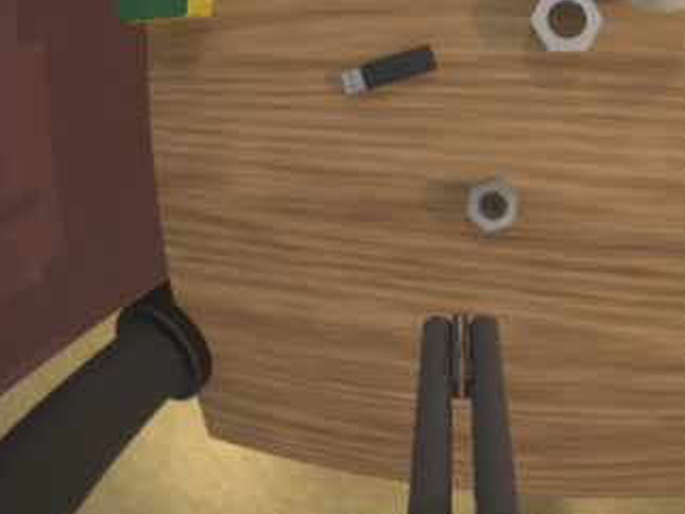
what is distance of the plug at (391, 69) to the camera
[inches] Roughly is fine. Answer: About 10in.
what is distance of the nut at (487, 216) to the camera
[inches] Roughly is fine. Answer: About 11in.
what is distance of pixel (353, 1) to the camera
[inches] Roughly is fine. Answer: About 10in.
